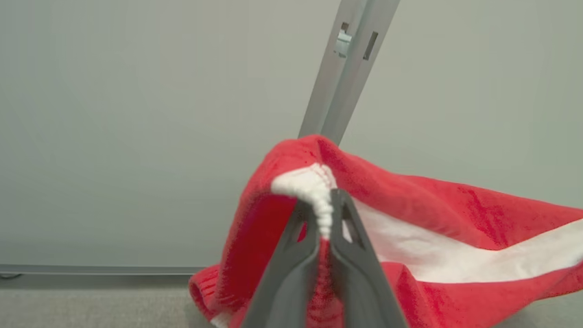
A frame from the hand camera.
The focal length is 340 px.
Out of the point at (582, 88) and the point at (520, 326), the one further from the camera is the point at (582, 88).
The distance from the camera to the point at (62, 27) comes out to 342 millimetres.
The point at (382, 100) lies at roughly 468 millimetres from the camera.
When the point at (83, 326) and the point at (401, 20) are compared by camera distance, the farther is the point at (401, 20).
The point at (557, 176) sits 620 millimetres from the camera.
Going straight from the point at (83, 326) to the point at (401, 20) covers 429 millimetres.
